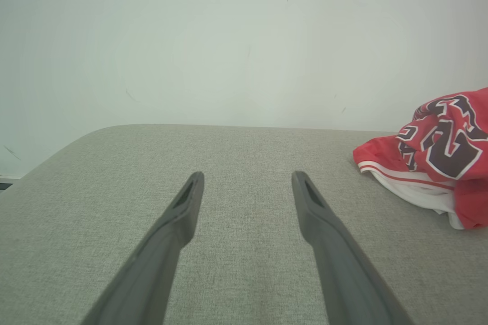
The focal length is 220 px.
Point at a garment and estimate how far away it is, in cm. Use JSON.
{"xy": [450, 165], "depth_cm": 19.3}
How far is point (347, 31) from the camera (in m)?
0.499
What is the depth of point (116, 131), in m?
0.439
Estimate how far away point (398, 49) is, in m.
0.514
